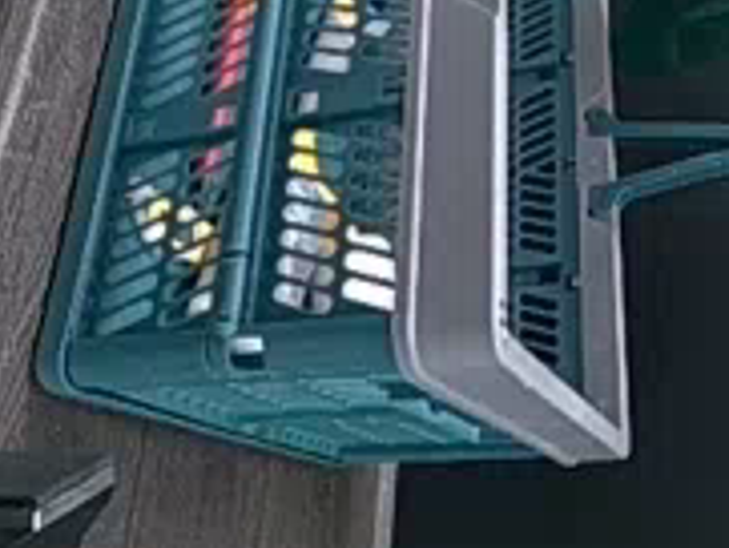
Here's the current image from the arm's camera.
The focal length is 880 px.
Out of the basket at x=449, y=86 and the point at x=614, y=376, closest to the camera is the basket at x=449, y=86.
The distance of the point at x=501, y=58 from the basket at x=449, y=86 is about 1.7 centimetres.
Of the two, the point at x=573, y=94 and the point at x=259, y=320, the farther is the point at x=573, y=94.
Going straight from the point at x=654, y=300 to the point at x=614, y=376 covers 9.5 centimetres.
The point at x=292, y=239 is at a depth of 26.1 centimetres.
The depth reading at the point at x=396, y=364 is 23.5 centimetres.
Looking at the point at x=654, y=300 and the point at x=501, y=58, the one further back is the point at x=654, y=300.
